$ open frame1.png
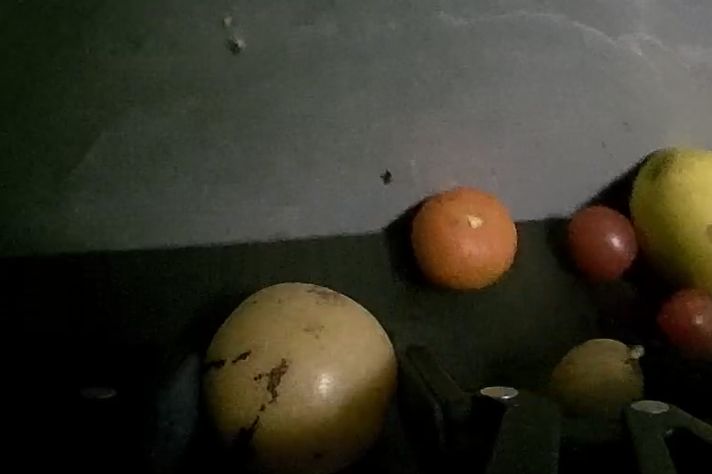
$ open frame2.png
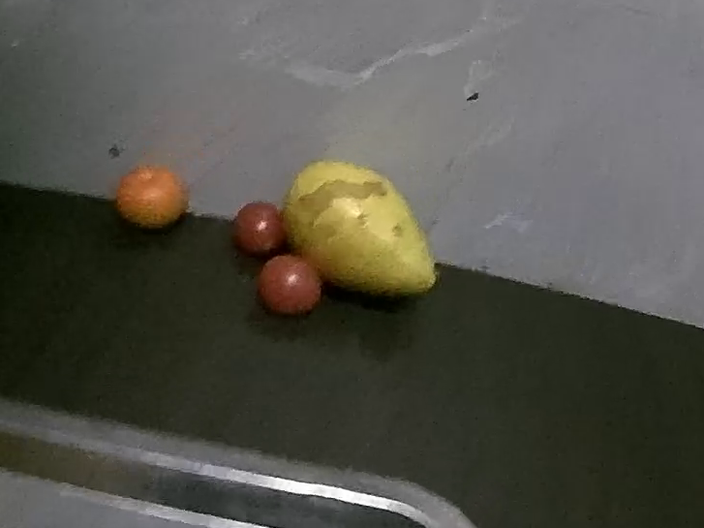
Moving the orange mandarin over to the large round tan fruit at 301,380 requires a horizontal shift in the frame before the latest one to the left.
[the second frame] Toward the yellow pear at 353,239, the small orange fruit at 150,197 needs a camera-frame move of 8.6 centimetres to the right, 2.6 centimetres down and 3.7 centimetres back.
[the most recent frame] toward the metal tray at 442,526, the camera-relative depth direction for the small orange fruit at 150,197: closer
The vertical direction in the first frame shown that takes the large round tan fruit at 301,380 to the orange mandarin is up.
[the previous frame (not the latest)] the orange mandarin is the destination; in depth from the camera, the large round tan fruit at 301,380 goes farther
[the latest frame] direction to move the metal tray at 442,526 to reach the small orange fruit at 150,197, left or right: left
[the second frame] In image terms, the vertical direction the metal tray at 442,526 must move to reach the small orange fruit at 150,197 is up.
